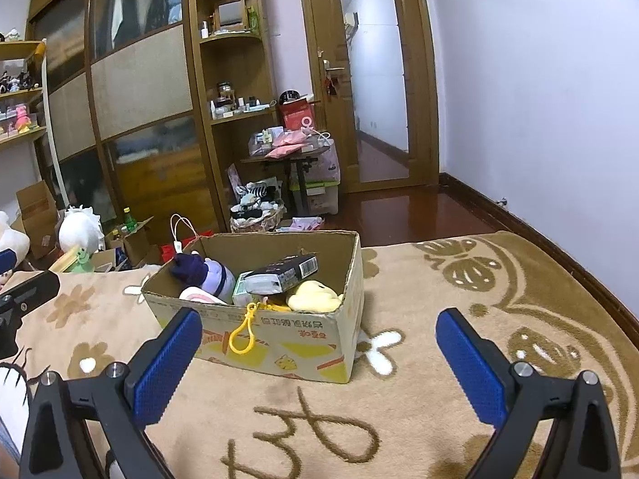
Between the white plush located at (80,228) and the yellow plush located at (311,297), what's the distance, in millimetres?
1178 mm.
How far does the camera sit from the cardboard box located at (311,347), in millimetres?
246 mm.
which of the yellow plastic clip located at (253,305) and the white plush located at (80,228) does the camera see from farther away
The white plush.
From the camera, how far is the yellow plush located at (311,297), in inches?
9.3 in.
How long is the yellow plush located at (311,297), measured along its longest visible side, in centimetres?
4.9 cm.
